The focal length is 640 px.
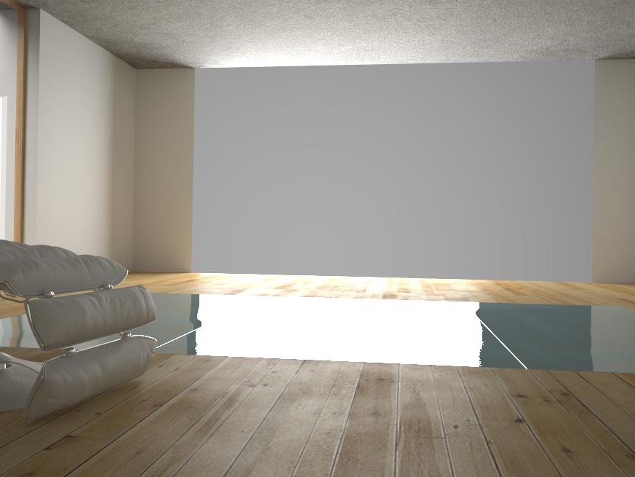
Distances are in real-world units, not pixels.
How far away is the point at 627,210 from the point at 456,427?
6.31 metres

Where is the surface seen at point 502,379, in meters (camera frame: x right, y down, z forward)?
(0.61, 0.47, 2.15)

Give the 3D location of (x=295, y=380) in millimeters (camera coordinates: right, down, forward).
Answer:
(-71, 457, 2080)

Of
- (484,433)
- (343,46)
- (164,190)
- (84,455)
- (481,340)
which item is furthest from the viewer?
(164,190)

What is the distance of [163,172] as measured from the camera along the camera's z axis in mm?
7733

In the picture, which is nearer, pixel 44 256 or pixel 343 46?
pixel 44 256

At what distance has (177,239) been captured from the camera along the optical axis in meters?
7.72

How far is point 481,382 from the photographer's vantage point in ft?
6.88

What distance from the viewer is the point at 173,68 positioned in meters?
7.71

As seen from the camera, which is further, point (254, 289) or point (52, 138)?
point (52, 138)

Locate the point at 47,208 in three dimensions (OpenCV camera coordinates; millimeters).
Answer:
(-2471, -273, 5874)

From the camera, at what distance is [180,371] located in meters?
2.18

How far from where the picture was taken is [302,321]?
11.5 ft

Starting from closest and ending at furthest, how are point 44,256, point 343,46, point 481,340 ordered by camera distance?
point 44,256
point 481,340
point 343,46

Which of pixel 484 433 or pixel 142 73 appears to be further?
pixel 142 73

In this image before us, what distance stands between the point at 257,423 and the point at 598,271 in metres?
6.39

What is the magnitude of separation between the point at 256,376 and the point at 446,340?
3.73 ft

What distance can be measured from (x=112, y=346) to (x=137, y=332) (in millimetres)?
1189

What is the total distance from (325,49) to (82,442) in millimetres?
5969

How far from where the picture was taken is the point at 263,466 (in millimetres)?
1305

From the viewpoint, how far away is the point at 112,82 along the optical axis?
714 centimetres

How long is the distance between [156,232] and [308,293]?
3.22 metres

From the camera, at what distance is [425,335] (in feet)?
10.1
